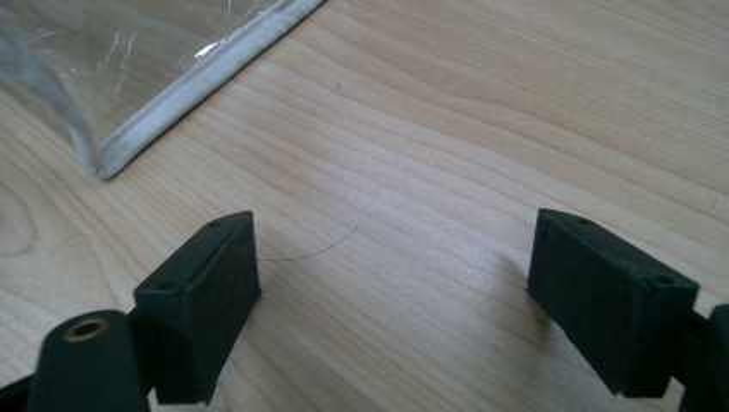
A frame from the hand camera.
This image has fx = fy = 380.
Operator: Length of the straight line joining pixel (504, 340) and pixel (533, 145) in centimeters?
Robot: 7.0 centimetres or so.
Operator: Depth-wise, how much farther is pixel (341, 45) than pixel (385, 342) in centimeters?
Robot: Roughly 5.5 centimetres.
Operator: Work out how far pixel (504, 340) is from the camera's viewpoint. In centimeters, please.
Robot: Maybe 10.2 centimetres.
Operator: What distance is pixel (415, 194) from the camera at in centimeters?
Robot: The depth is 12.4 centimetres.
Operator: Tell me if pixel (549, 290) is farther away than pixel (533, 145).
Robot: no
